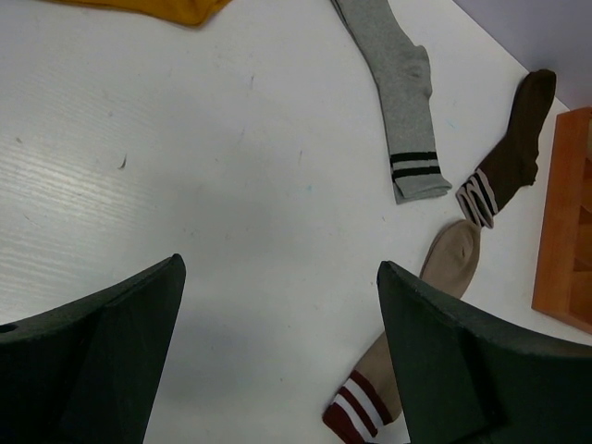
in the picture how much farther away the spot at 541,218 is than the spot at 368,233
Use mm. Tell me briefly.
The spot at 541,218 is 177 millimeters farther back.
What is the depth value of the spot at 338,357 (mm)? Tell me briefly.
It's about 381 millimeters away.
The spot at 520,175 — depth (mm)? Tell me briefly.
Roughly 549 millimeters from the viewpoint.
How far apart are the spot at 180,250 and the spot at 520,175 in real space, point to point (mm)? Tell me briefly.
Close to 513 millimeters.
